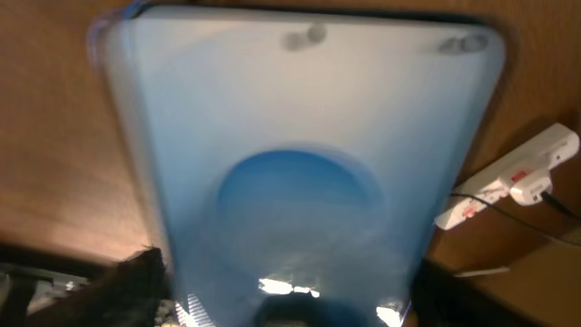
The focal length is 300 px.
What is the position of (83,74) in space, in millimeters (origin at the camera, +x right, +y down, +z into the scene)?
(-163, -70, 229)

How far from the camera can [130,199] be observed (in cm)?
31.9

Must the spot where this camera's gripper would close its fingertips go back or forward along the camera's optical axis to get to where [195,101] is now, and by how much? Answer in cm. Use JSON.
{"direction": "forward", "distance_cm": 16.1}

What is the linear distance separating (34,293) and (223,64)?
384 mm

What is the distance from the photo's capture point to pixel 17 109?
0.235 meters

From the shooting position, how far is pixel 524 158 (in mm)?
389

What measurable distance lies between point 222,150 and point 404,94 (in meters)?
0.193

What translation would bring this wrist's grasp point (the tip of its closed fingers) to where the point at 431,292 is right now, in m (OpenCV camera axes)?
(0.042, 0.004, -0.010)

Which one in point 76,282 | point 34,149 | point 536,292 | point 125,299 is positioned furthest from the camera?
point 536,292

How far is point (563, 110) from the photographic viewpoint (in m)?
0.376

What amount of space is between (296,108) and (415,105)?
0.130 m

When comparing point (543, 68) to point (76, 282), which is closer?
point (543, 68)

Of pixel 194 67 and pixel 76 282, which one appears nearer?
pixel 194 67

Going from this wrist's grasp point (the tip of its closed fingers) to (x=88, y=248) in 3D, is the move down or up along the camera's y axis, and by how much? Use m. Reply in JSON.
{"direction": "down", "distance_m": 0.068}

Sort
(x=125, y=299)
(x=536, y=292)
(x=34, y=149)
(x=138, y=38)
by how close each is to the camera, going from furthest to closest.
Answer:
(x=536, y=292) → (x=34, y=149) → (x=138, y=38) → (x=125, y=299)

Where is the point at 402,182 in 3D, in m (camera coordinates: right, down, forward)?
(0.149, 0.024, 0.392)

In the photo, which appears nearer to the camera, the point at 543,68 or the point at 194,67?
the point at 194,67

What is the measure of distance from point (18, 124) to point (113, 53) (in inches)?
4.23

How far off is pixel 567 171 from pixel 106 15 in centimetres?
65.1

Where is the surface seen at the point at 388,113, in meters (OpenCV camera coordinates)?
(0.104, -0.054, 0.311)

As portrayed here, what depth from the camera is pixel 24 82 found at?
8.80 inches

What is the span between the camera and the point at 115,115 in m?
0.256

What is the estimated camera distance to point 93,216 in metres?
0.325

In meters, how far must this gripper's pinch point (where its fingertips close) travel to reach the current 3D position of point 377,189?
0.317

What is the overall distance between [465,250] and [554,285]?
0.221m

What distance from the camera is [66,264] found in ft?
1.202

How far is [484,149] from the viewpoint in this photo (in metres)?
0.392
